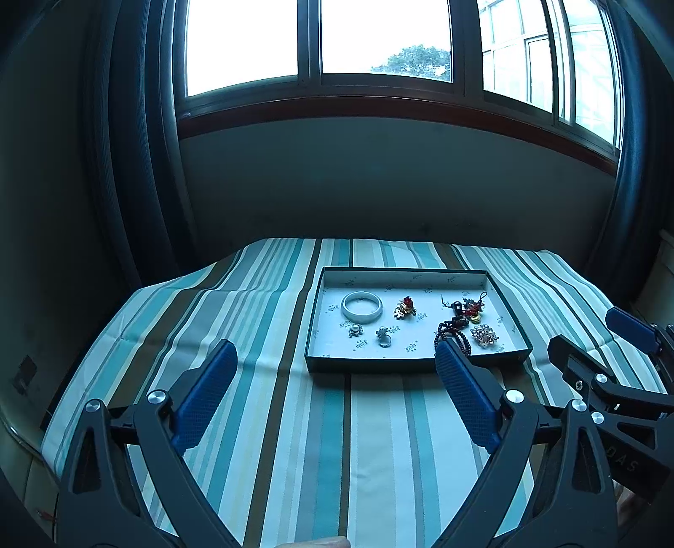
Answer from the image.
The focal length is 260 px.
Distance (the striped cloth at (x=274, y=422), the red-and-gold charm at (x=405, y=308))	0.266 meters
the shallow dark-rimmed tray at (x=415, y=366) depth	0.304 meters
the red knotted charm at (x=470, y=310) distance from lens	0.399 meters
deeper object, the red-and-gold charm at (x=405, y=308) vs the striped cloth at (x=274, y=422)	the red-and-gold charm
